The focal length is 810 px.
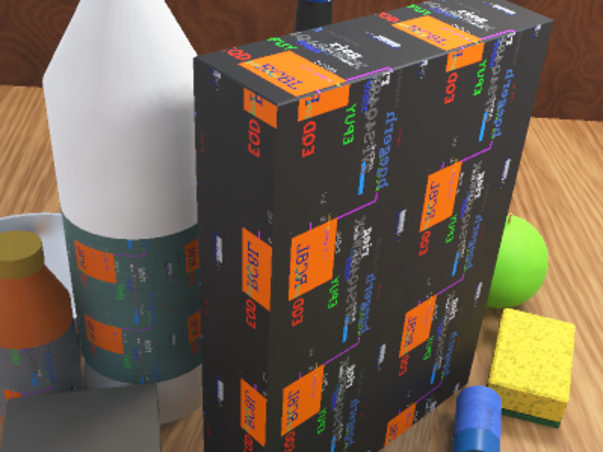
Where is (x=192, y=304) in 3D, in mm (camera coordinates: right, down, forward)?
(-67, 50, 529)

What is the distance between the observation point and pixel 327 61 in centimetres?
37.3

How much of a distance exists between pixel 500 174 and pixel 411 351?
0.128 metres

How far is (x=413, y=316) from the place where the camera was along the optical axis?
0.497m

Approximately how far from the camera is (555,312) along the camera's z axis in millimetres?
690

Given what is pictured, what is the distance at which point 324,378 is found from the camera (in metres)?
0.457

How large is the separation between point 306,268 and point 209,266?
2.12 inches

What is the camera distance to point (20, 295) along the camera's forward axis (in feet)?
1.630

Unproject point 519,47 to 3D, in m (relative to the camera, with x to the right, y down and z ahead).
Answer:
(0.119, -0.099, 0.437)

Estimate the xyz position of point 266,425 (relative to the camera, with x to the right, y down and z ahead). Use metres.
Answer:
(-0.018, 0.107, 0.438)

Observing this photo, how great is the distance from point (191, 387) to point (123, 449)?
8.2 cm

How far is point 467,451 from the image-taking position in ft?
1.704

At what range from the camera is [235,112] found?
35.6cm

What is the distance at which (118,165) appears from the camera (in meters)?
0.456

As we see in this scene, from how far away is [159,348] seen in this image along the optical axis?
1.748 ft
